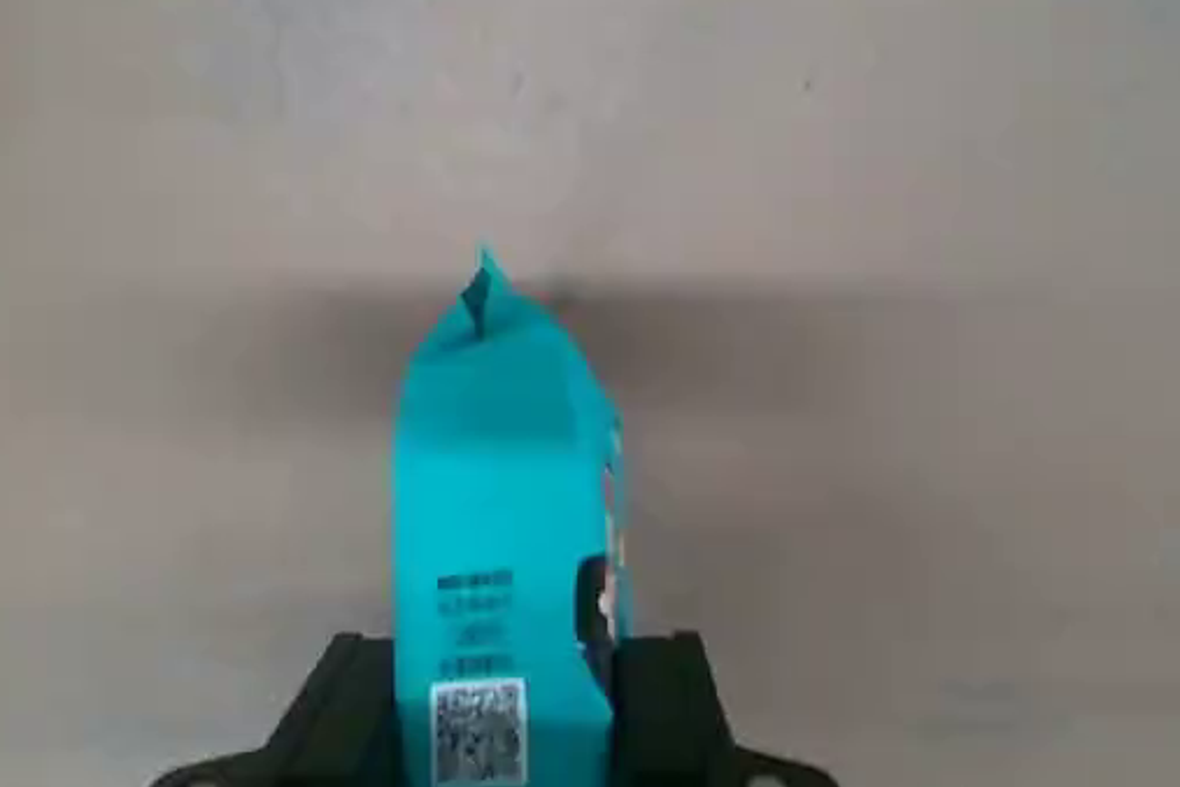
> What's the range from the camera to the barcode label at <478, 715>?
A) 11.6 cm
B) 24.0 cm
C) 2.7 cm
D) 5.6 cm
A
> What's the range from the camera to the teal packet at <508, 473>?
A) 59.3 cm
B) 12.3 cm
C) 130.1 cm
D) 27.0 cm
B
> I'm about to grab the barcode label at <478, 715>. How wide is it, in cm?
1.2 cm
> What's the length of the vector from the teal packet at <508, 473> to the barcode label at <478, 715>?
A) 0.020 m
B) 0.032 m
B
